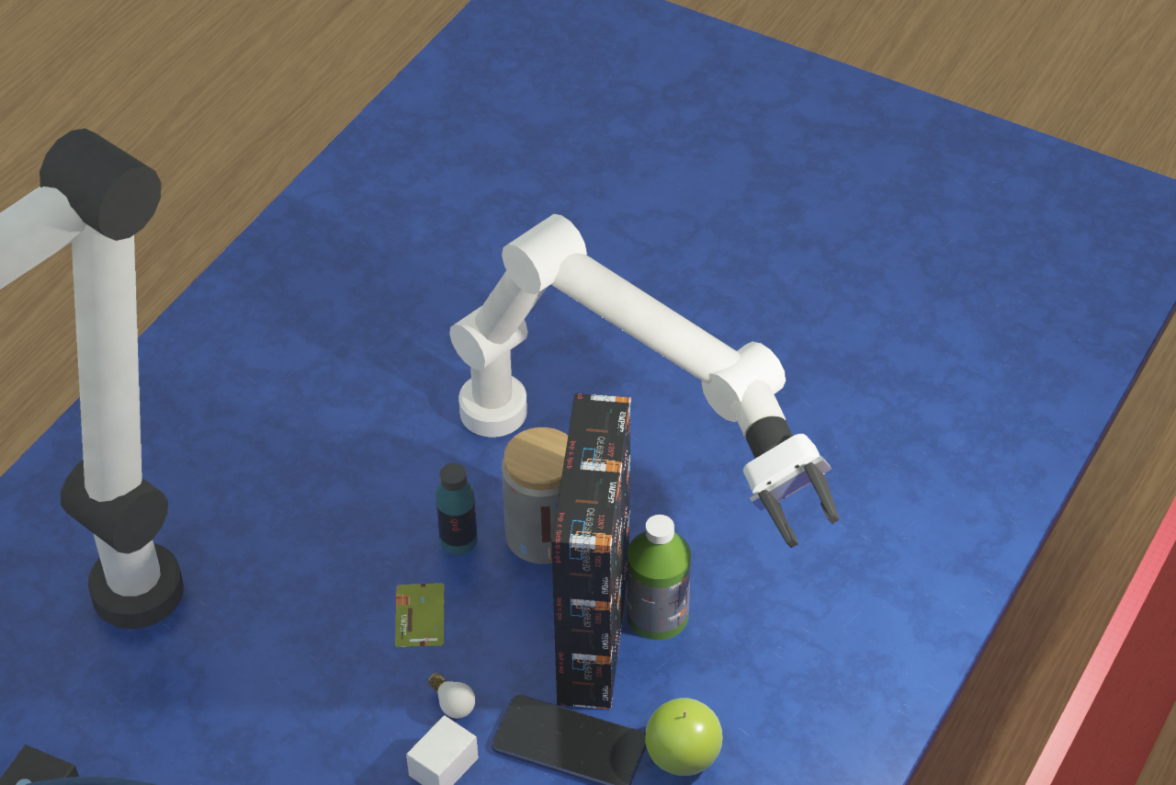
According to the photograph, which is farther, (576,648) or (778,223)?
(778,223)

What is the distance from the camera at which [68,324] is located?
3779 millimetres

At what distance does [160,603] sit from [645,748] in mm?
564

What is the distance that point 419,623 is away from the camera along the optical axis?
2462 millimetres

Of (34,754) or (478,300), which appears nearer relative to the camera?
(34,754)

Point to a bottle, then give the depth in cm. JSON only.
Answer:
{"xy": [456, 510], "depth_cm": 246.9}

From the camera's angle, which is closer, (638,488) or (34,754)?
(34,754)

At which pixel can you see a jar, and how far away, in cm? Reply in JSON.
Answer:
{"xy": [532, 491], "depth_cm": 242.1}

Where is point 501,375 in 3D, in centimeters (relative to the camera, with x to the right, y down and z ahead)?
(-10.2, -2.0, 259.2)

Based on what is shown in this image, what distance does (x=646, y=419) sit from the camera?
8.739 feet

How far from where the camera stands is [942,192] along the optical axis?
2.93 m

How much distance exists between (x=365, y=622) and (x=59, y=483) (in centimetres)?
42.8

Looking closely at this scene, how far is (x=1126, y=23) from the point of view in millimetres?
4301

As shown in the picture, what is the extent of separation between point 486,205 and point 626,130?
239mm

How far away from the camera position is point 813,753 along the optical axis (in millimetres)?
2345

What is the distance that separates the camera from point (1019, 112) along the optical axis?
13.540 feet

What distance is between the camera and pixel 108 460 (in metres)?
2.29

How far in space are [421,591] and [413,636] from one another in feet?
0.20

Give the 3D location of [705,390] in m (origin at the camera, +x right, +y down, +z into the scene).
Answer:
(0.128, -0.002, 2.399)
